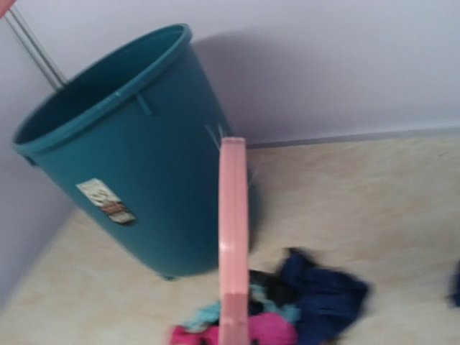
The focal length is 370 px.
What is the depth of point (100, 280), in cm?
58.1
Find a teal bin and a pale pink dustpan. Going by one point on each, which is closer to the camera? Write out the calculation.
Teal bin: at (120, 138), depth ≈ 32.8 cm
Pale pink dustpan: at (233, 233), depth ≈ 12.2 cm
Compare the depths: 12.2 < 32.8
Closer: pale pink dustpan
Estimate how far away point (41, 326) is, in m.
0.558
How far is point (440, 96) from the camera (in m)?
0.469
